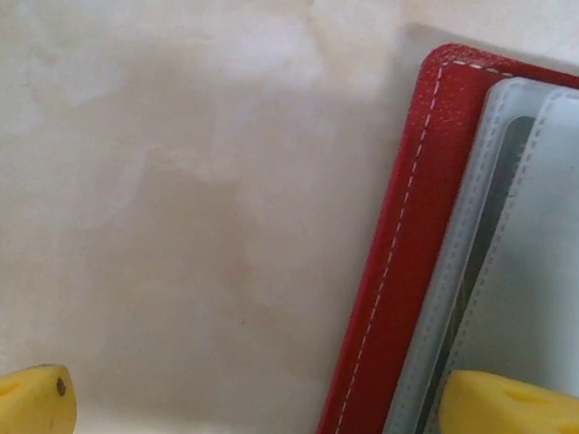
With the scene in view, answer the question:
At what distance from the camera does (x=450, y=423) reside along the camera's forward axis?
9.4cm

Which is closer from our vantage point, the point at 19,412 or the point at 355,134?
the point at 19,412

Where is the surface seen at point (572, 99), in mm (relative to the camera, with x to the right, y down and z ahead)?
(49, -20, 87)

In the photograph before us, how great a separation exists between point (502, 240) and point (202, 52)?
68 mm

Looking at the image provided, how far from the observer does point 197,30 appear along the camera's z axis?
97 millimetres

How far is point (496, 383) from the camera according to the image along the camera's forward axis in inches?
3.38

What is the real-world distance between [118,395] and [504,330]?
81 millimetres

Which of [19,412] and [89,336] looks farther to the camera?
[89,336]

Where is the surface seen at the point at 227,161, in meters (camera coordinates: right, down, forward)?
(-0.013, -0.011, 0.100)

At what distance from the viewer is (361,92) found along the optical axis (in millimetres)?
98

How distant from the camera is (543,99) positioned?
8.7cm

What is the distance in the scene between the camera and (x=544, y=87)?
3.45 inches

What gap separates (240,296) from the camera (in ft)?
0.336

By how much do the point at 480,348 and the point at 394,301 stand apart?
18 mm

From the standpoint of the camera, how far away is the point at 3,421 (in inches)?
2.64

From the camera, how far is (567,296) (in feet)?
0.306

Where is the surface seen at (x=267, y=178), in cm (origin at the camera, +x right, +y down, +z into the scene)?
(-0.5, -0.8, 10.0)

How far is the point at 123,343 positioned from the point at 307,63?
0.232ft

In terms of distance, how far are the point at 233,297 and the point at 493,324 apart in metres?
0.051

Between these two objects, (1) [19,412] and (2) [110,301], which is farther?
(2) [110,301]
